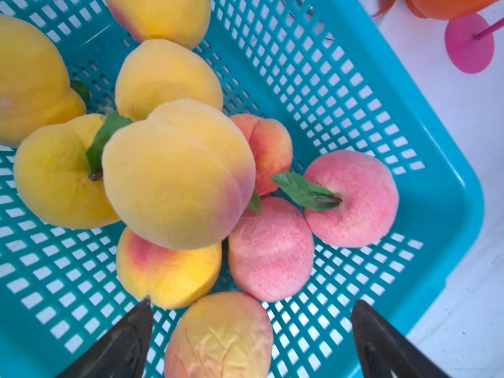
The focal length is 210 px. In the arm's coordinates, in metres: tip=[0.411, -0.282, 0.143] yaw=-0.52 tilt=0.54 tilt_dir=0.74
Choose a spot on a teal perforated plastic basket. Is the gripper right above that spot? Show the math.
Teal perforated plastic basket: pixel (30, 295)
Going straight down, the gripper lands at: (229, 266)
Offset right in the picture ≈ -0.112 m
Offset up in the picture ≈ -0.003 m
Picture right, in the arm's axes = (cos(yaw), sin(yaw)) = (cos(-0.52), sin(-0.52)) = (0.868, -0.497)
Picture up, in the arm's axes = (-sin(yaw), cos(yaw)) = (0.497, 0.868)
Move = offset right × picture right + offset up × picture up = -0.112 × (0.868, -0.497) + (-0.003) × (0.497, 0.868) = (-0.099, 0.053) m
Target = tip + move = (0.411, -0.282) + (-0.099, 0.053) = (0.312, -0.229) m
Length of the move = √((-0.099)² + 0.053²) = 0.112 m
Lined up (within 0.02 m)? 0.112 ≥ 0.02, so no
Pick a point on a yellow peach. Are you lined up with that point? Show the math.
Yellow peach: pixel (175, 276)
Going straight down, the gripper lands at: (229, 266)
Offset right in the picture ≈ -0.036 m
Offset up in the picture ≈ 0.000 m
Picture right, in the arm's axes = (cos(yaw), sin(yaw)) = (cos(-0.52), sin(-0.52)) = (0.868, -0.497)
Picture up, in the arm's axes = (-sin(yaw), cos(yaw)) = (0.497, 0.868)
Move = offset right × picture right + offset up × picture up = -0.036 × (0.868, -0.497) + 0.000 × (0.497, 0.868) = (-0.031, 0.018) m
Target = tip + move = (0.411, -0.282) + (-0.031, 0.018) = (0.380, -0.264) m
Length of the move = √((-0.031)² + 0.018²) = 0.036 m
Lined up (within 0.02 m)? 0.036 ≥ 0.02, so no
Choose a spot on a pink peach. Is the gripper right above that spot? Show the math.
Pink peach: pixel (356, 176)
Going straight down, the gripper lands at: (229, 266)
Offset right in the picture ≈ 0.083 m
Offset up in the picture ≈ 0.061 m
Picture right, in the arm's axes = (cos(yaw), sin(yaw)) = (cos(-0.52), sin(-0.52)) = (0.868, -0.497)
Picture up, in the arm's axes = (-sin(yaw), cos(yaw)) = (0.497, 0.868)
Move = offset right × picture right + offset up × picture up = 0.083 × (0.868, -0.497) + 0.061 × (0.497, 0.868) = (0.102, 0.012) m
Target = tip + move = (0.411, -0.282) + (0.102, 0.012) = (0.513, -0.270) m
Length of the move = √(0.102² + 0.012²) = 0.103 m
Lined up (within 0.02 m)? 0.103 ≥ 0.02, so no
